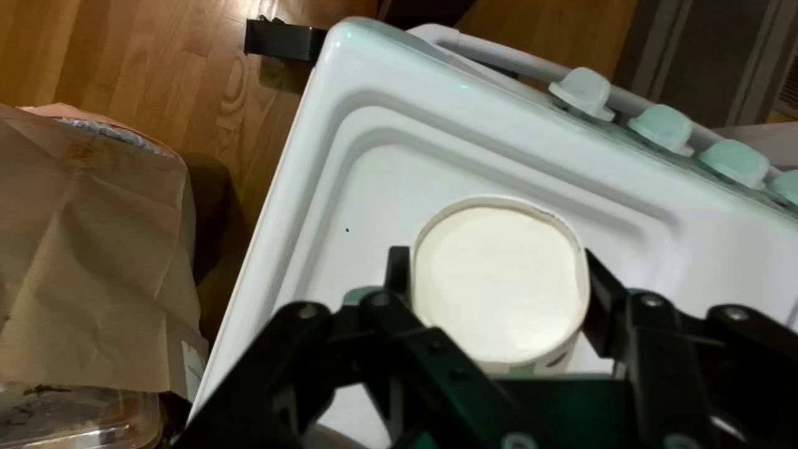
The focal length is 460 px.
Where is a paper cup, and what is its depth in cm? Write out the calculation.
Location: (499, 280)
Opposite edges: (429, 221), (576, 336)
Size in pixels = √((576 − 429)² + (336 − 221)²) = 187 px
Actual size ≈ 6.2 cm
Distance = focal length × actual size ÷ size in pixels = 460 × 6.2 ÷ 187 = 15.3 cm
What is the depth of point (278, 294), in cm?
26.2
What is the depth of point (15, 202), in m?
0.382
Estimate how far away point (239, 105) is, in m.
1.112
